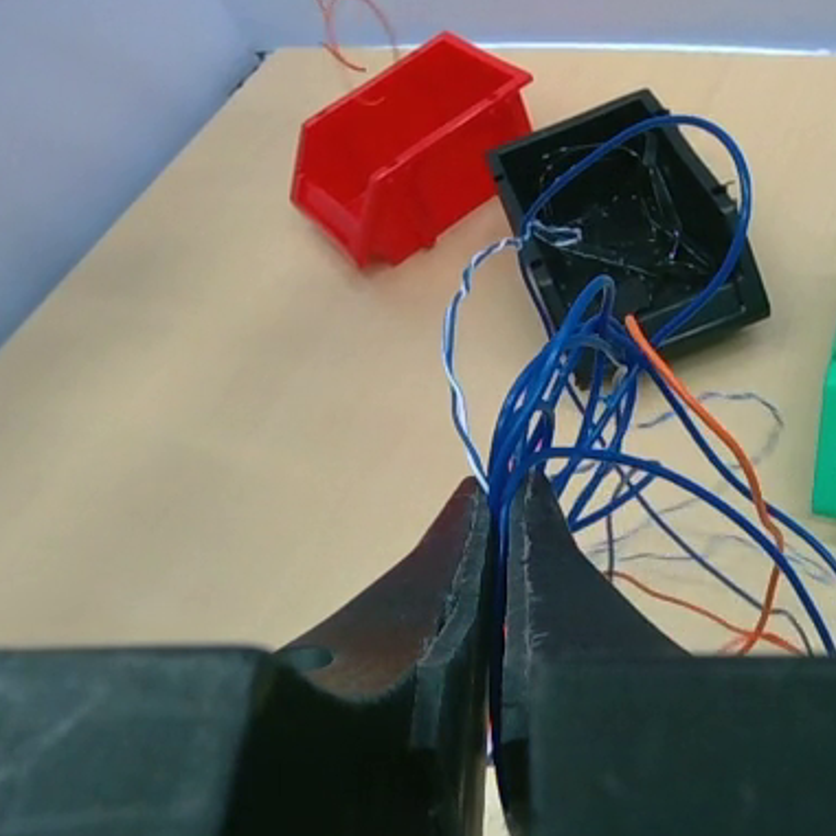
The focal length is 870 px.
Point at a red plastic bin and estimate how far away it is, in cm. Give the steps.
Position in the image: (393, 119)
Endpoints: (318, 223), (514, 68)
Size in pixels = √((514 − 318)² + (223 − 68)²) = 250 px
True size ≈ 18.6 cm
Distance from the camera = focal length × true size ÷ size in pixels = 870 × 18.6 ÷ 250 = 64.7 cm
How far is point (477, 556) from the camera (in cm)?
10.5
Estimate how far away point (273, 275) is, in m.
0.683
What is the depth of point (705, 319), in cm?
49.3
